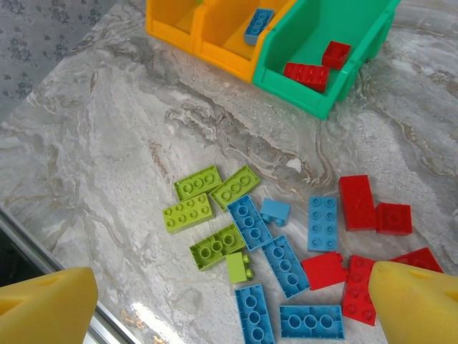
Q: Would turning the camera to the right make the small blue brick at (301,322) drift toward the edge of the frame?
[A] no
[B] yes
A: A
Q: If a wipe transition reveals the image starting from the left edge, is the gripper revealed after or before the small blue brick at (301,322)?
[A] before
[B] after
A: A
